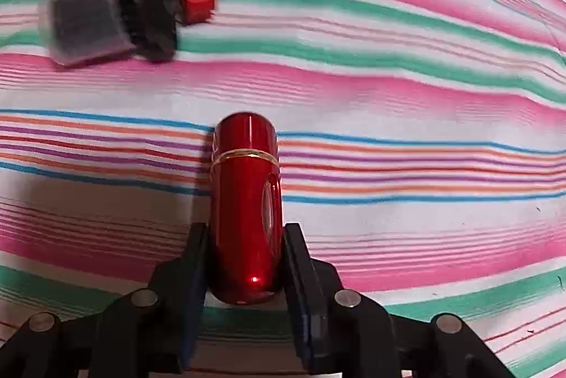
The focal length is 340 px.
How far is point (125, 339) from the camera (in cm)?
6.1
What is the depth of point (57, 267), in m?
0.12
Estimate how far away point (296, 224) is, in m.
0.11
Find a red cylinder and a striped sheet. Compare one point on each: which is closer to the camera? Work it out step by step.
Red cylinder: at (247, 204), depth ≈ 10.8 cm
Striped sheet: at (447, 111), depth ≈ 16.7 cm
Comparison: 10.8 < 16.7
Answer: red cylinder
